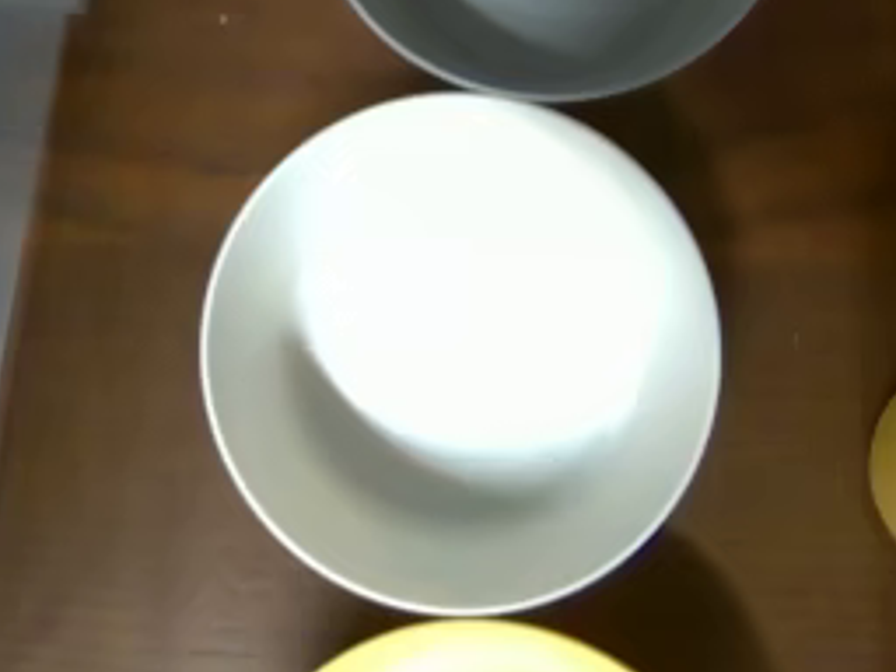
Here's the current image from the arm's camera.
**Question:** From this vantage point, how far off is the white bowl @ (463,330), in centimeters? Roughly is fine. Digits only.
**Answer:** 30

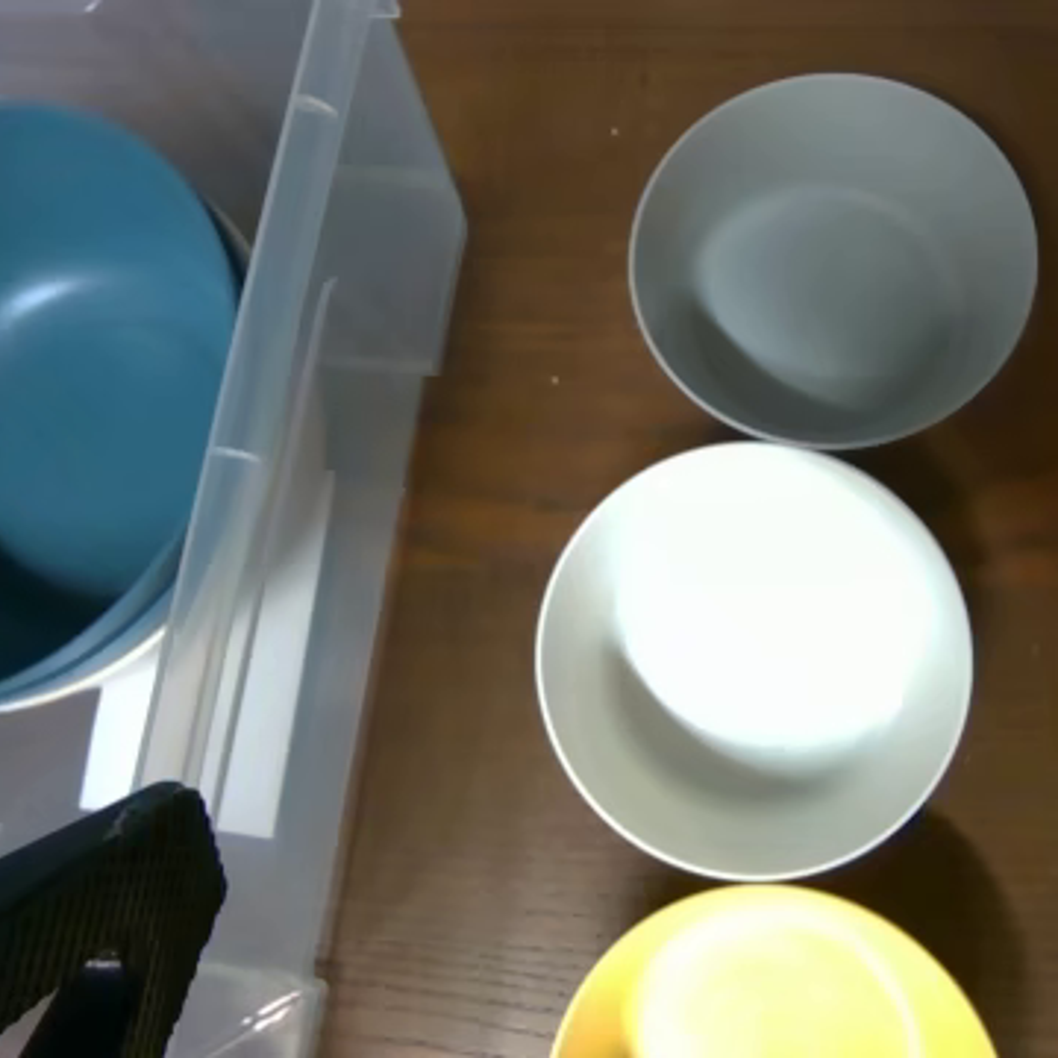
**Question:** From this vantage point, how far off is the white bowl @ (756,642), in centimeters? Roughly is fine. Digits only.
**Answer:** 30

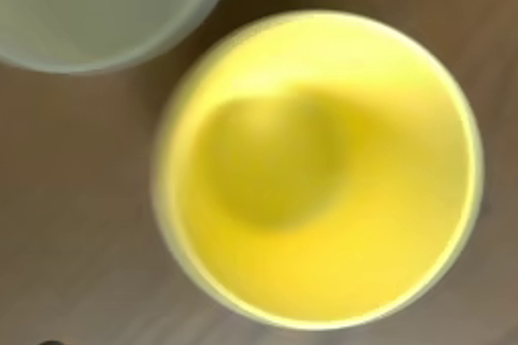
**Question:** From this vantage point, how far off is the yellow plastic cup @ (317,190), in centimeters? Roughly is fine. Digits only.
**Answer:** 24

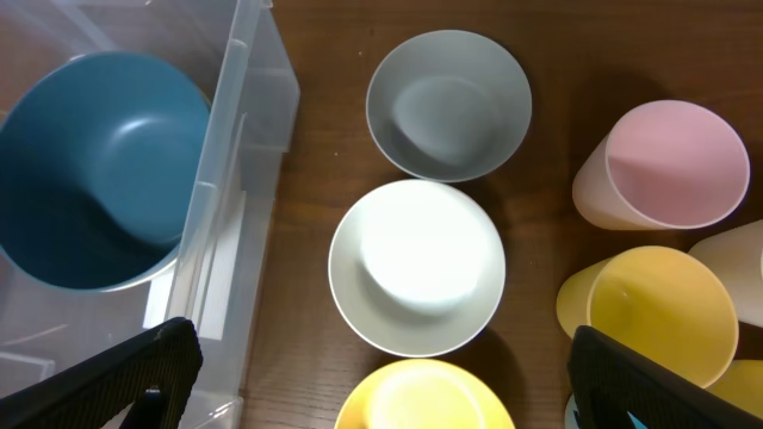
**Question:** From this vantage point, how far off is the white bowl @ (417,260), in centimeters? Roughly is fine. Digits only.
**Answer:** 30

